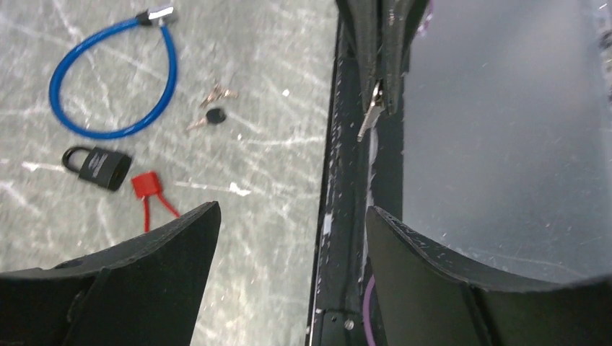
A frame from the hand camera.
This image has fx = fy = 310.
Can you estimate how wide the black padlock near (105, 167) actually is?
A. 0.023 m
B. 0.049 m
B. 0.049 m
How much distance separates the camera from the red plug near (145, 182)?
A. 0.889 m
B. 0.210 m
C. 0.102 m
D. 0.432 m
D. 0.432 m
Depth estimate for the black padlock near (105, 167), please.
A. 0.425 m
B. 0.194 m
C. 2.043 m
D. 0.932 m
A. 0.425 m
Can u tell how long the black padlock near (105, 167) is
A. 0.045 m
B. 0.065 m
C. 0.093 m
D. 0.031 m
C. 0.093 m
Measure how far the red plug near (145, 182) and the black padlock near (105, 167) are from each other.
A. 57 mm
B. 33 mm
A. 57 mm
